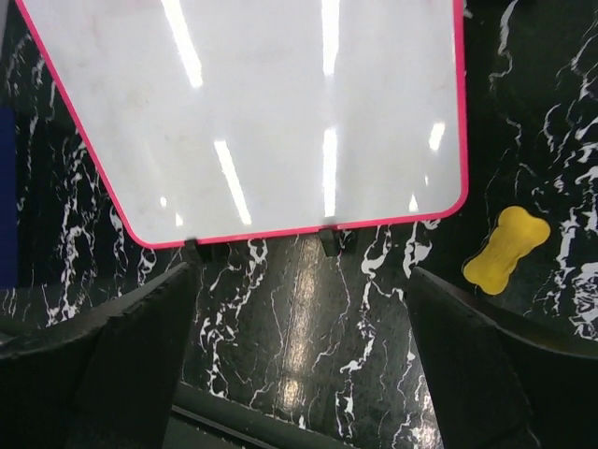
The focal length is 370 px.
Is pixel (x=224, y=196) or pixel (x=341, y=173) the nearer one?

pixel (x=341, y=173)

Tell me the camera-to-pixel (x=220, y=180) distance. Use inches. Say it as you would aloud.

fourteen inches

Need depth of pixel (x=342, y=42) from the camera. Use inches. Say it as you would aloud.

ten inches

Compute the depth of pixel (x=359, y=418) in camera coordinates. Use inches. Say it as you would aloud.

fourteen inches

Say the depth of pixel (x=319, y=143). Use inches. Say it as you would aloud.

twelve inches

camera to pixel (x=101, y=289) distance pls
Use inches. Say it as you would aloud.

nineteen inches

